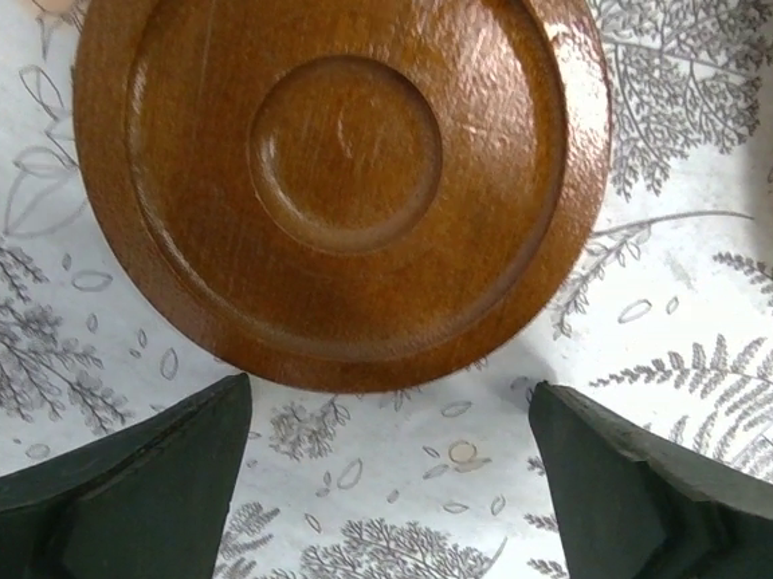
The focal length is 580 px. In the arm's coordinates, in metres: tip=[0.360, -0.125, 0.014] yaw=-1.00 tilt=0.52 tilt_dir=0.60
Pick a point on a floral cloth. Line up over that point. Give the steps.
Floral cloth: pixel (15, 355)
Going straight down, the gripper lands at: (395, 394)
Offset right in the picture ≈ -0.099 m
Offset up in the picture ≈ 0.010 m
Picture right, in the arm's axes = (cos(yaw), sin(yaw)) = (cos(-1.00), sin(-1.00)) = (0.540, -0.841)
Picture up, in the arm's axes = (-sin(yaw), cos(yaw)) = (0.841, 0.540)
Move = offset right · picture right + offset up · picture up = -0.099 · (0.540, -0.841) + 0.010 · (0.841, 0.540) = (-0.045, 0.089) m
New position = tip + move = (0.360, -0.125) + (-0.045, 0.089) = (0.315, -0.036) m
Distance to move = √((-0.045)² + 0.089²) = 0.100 m
Lined up already (within 0.02 m)? 0.100 ≥ 0.02, so no
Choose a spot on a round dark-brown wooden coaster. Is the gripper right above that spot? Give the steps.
Round dark-brown wooden coaster: pixel (344, 150)
Going straight down, the gripper lands at: (395, 394)
Offset right in the picture ≈ -0.011 m
Offset up in the picture ≈ 0.062 m
Picture right, in the arm's axes = (cos(yaw), sin(yaw)) = (cos(-1.00), sin(-1.00)) = (0.540, -0.841)
Picture up, in the arm's axes = (-sin(yaw), cos(yaw)) = (0.841, 0.540)
Move = offset right · picture right + offset up · picture up = -0.011 · (0.540, -0.841) + 0.062 · (0.841, 0.540) = (0.046, 0.043) m
New position = tip + move = (0.360, -0.125) + (0.046, 0.043) = (0.406, -0.082) m
Distance to move = √(0.046² + 0.043²) = 0.063 m
Lined up (within 0.02 m)? 0.063 ≥ 0.02, so no
